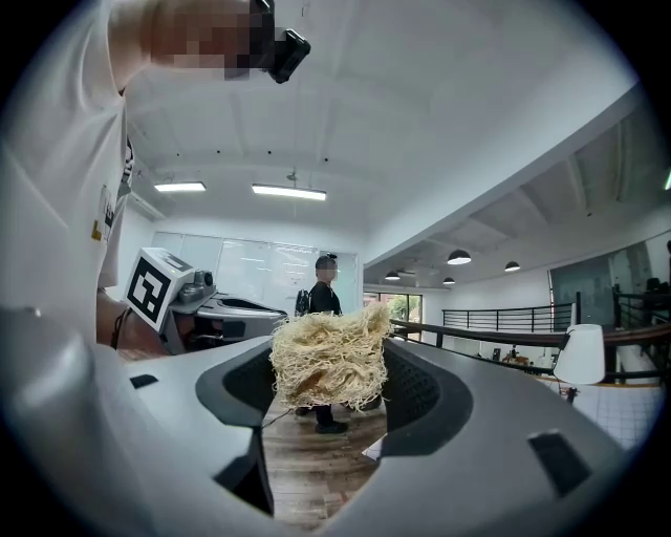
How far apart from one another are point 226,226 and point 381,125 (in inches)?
151.03

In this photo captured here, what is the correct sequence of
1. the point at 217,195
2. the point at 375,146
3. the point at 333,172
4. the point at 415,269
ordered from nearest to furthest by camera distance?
the point at 375,146
the point at 333,172
the point at 217,195
the point at 415,269

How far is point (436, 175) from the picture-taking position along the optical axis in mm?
1645

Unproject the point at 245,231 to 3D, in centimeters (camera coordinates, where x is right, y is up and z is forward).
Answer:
(-205.1, 78.5, 347.7)

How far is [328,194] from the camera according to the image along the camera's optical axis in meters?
3.538

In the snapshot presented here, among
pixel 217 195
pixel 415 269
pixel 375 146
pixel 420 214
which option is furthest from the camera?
pixel 415 269

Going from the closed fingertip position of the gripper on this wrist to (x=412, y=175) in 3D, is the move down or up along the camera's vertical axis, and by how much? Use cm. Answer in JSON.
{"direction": "up", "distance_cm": 144.6}

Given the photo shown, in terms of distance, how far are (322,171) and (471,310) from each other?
815.1 centimetres

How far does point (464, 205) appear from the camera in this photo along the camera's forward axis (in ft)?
4.095

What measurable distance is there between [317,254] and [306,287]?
2.688 ft

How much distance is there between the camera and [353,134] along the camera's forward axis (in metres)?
2.205

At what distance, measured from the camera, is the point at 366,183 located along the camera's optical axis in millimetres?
3099

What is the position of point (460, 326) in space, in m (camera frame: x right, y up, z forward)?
(6.258, -3.042, 6.181)

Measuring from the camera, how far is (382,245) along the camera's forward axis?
306.9cm

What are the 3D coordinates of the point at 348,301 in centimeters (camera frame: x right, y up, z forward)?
(38.9, -87.8, 365.7)

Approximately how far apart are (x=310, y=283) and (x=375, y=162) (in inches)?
112.24

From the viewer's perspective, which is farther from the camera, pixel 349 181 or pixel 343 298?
pixel 343 298

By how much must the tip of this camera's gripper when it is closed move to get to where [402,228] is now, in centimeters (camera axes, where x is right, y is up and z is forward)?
(113.9, 63.7, 230.4)

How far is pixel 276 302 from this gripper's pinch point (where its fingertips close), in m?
3.498

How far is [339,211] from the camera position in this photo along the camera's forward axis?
3.965 m

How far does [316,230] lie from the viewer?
380.0 cm

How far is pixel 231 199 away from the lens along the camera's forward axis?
3.489 meters

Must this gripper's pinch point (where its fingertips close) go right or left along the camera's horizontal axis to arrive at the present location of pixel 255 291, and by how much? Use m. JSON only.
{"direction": "left", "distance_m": 1.676}

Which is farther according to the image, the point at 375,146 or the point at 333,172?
the point at 333,172

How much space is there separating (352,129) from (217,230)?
142.81 inches

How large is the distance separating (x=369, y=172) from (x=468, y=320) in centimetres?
771.9

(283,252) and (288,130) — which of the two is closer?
(288,130)
